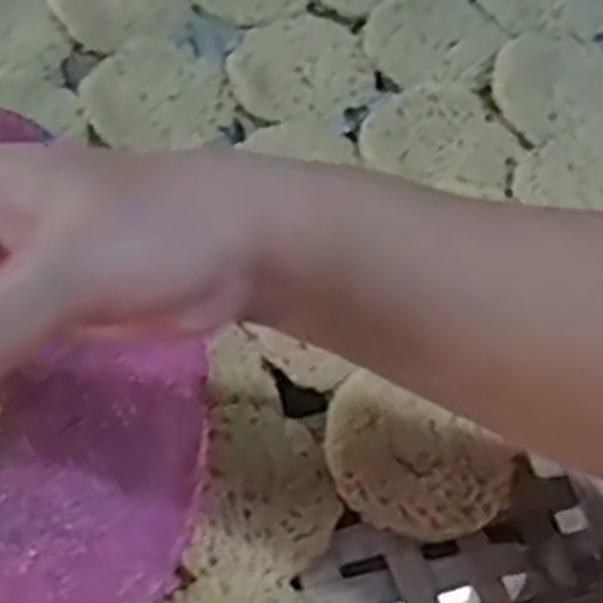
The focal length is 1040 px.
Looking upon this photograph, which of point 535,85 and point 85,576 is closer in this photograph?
point 85,576

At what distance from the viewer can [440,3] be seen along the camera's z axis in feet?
1.895

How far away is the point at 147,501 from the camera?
0.423 m

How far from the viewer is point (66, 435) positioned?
0.435m

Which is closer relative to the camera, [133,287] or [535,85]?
[133,287]

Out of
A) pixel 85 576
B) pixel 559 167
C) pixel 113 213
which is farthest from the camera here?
pixel 559 167

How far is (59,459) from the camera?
1.409 feet

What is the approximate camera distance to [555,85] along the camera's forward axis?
21.64 inches

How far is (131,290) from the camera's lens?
0.266 metres

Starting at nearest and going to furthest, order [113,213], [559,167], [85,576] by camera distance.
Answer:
[113,213] → [85,576] → [559,167]

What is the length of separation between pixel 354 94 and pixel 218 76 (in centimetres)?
7.3

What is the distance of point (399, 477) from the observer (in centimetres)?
44.3

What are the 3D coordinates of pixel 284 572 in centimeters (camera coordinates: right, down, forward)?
(-0.7, 10.9, 41.8)

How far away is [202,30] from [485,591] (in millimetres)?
334

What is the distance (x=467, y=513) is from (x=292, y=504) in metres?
0.073

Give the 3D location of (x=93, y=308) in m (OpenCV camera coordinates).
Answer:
(-0.053, 0.002, 0.264)

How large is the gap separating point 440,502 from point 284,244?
0.635ft

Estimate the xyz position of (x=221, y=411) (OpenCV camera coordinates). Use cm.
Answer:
(-3.5, 4.7, 44.7)

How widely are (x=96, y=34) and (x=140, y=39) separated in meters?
0.024

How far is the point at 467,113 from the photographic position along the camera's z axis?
1.789ft

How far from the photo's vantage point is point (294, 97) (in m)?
0.544

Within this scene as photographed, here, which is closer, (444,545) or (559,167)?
(444,545)

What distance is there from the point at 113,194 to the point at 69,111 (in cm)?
28.8
